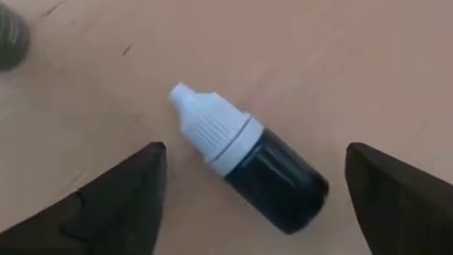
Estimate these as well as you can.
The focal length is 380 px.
In the tool frame, the white cap near (218, 129) is offset from the fingertips by 0.9 centimetres to the left, 1.4 centimetres up and 0.7 centimetres back.
